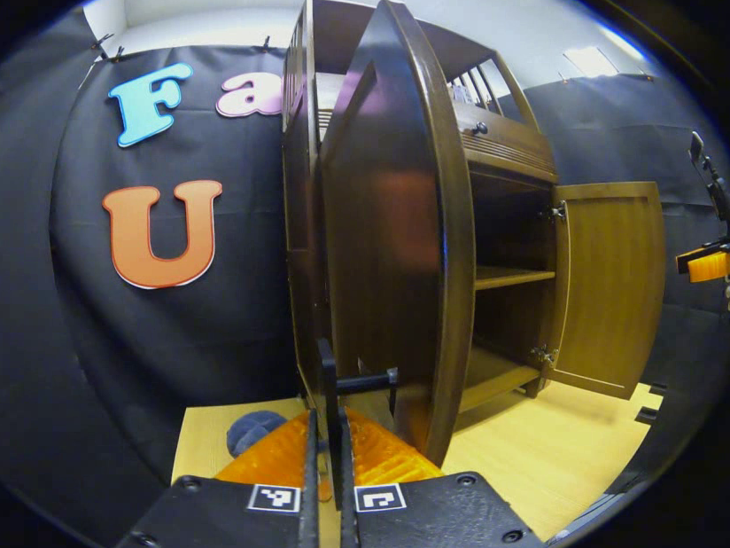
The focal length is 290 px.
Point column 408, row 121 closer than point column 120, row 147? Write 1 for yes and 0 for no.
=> 1
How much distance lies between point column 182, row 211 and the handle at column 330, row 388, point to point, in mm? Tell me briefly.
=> Around 668 mm, point to point.
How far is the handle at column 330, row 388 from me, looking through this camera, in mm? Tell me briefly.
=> Depth: 116 mm.
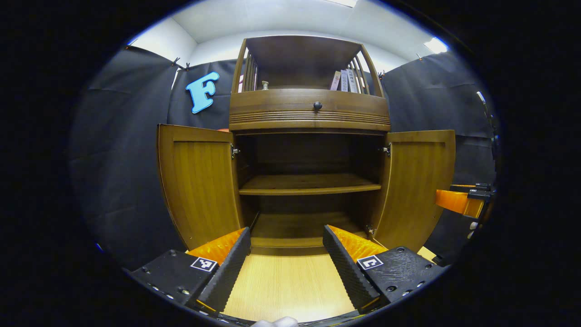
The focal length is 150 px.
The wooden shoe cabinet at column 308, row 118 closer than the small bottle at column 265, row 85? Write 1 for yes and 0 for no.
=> 1
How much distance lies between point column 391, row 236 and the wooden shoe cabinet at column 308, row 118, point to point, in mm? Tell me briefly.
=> Around 542 mm, point to point.
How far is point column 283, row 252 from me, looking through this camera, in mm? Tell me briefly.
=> Depth: 568 mm.
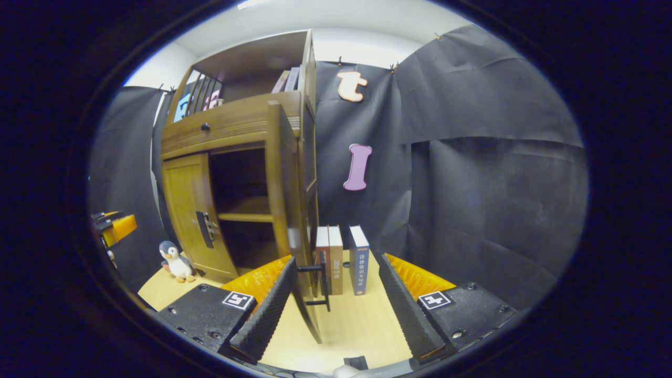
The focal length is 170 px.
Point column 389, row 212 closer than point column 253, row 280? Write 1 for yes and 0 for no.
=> 0
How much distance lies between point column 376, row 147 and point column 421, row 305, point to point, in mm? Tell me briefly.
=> Around 1056 mm, point to point.
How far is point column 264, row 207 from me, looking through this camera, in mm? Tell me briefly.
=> Depth: 556 mm.
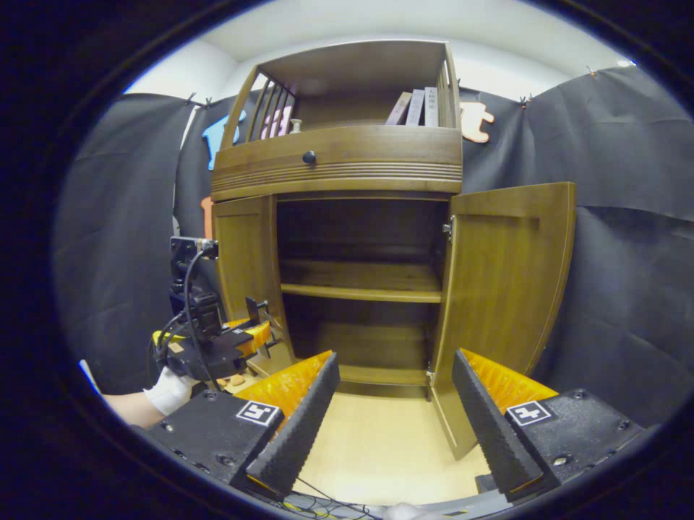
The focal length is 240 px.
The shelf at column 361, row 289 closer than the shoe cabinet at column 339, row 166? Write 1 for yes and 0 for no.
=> 0
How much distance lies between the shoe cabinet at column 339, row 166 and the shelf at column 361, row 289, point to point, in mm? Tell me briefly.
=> Around 304 mm, point to point.
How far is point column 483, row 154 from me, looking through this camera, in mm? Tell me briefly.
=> Depth: 847 mm.
